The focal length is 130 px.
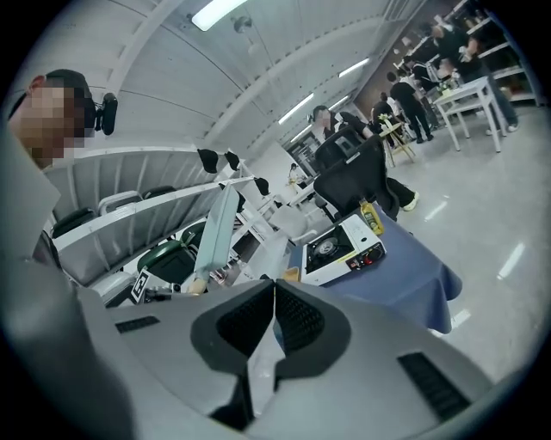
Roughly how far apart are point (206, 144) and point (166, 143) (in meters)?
0.902

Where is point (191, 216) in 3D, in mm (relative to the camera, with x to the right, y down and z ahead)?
(-838, -8, 1145)

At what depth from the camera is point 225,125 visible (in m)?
2.056

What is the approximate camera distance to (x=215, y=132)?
83.05 inches

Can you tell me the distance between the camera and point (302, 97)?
113.86 inches

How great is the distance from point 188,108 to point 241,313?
2.486 m

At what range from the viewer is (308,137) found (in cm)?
437.9

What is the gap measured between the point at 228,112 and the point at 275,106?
1478 millimetres

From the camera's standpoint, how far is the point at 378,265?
1.180 ft

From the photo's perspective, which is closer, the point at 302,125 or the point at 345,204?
the point at 345,204

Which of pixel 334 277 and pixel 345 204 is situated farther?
pixel 345 204

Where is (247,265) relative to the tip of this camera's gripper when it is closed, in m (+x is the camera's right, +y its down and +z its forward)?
(-0.196, 0.280, 0.749)

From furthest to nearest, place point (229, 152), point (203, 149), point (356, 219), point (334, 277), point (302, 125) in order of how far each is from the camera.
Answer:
1. point (302, 125)
2. point (229, 152)
3. point (203, 149)
4. point (356, 219)
5. point (334, 277)

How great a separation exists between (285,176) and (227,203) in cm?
483.8

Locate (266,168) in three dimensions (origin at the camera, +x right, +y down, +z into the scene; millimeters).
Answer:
(-406, -1893, 4835)

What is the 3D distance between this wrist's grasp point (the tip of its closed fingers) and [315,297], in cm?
4.7

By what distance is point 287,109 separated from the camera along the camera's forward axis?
10.267 feet

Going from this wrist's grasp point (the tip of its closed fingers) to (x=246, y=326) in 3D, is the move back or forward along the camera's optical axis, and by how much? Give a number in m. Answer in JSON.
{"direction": "back", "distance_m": 0.038}

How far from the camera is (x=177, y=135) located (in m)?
1.637

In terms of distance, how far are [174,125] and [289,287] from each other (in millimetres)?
2532

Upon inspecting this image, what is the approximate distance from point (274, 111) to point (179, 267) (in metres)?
3.902

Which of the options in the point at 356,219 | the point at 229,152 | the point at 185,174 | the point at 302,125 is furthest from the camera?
the point at 302,125

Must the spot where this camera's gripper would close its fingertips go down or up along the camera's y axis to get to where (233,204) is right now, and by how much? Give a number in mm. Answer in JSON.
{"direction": "up", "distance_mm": 81}

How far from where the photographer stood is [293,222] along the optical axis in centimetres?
152.1

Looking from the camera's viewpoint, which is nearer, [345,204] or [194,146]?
[345,204]

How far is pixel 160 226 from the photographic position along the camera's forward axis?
2.531ft

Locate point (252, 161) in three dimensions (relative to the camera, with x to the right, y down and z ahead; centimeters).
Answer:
(-95.0, -218.8, 481.7)
